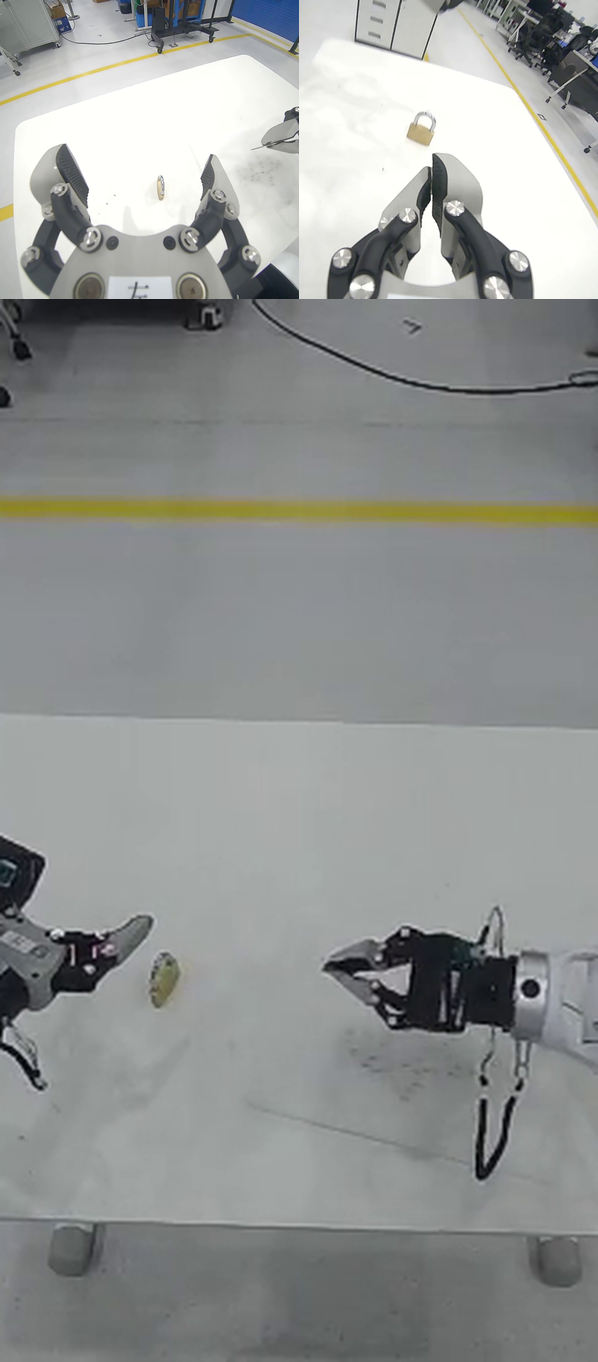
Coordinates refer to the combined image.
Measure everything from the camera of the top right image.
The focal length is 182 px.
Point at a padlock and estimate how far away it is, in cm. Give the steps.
Pixel: (421, 130)
Opposite edges: (411, 122), (434, 132)
Span in the image = √((434 − 411)² + (132 − 122)²) = 25 px
True span ≈ 4.1 cm
Depth = focal length × true span ÷ span in the image = 182 × 4.1 ÷ 25 = 29.8 cm
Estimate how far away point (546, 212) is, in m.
0.33
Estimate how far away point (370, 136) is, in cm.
30.9
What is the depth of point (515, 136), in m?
0.46
